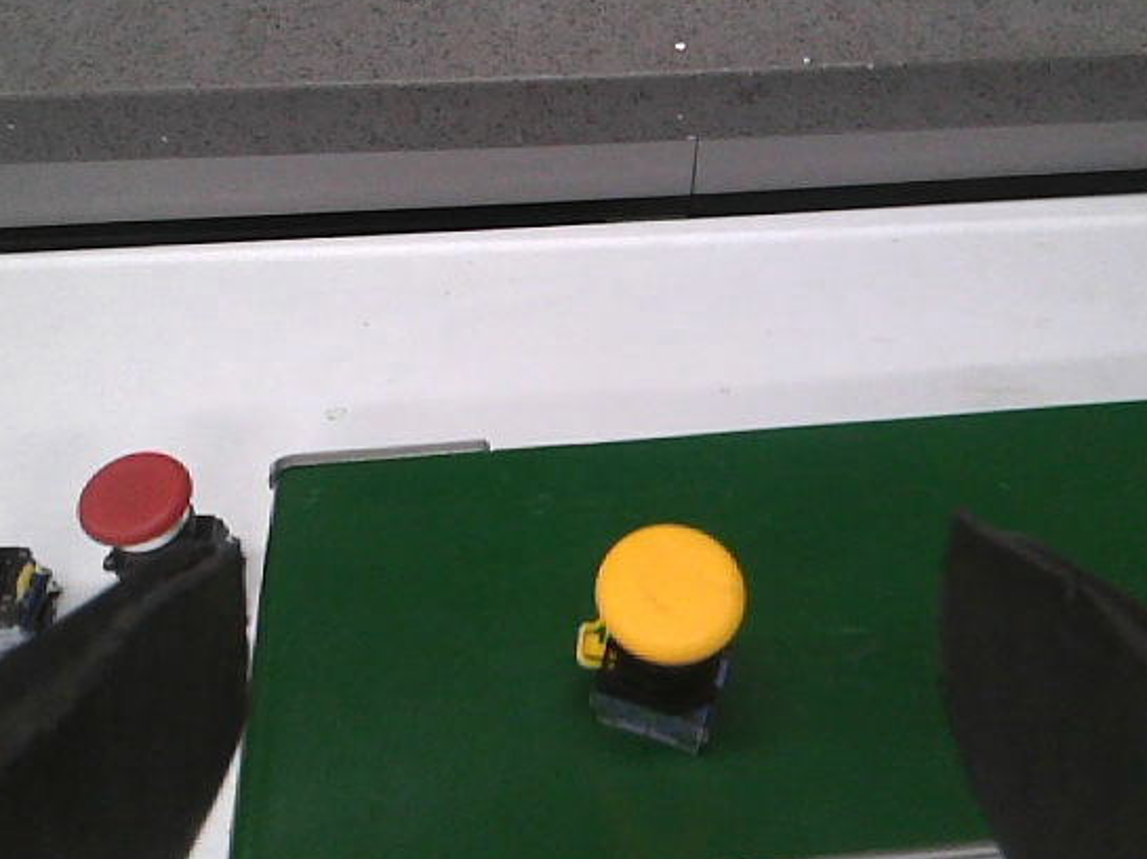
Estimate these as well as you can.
To crop away whatever lies beyond the yellow button at pixel (670, 586), on the side opposite the red button at pixel (137, 497), which edge of the image would you trim, left or right? -> right
If a text caption were centered exactly between the yellow button at pixel (670, 586) and the red button at pixel (137, 497), on which side of the caption would the red button at pixel (137, 497) be: right or left? -> left
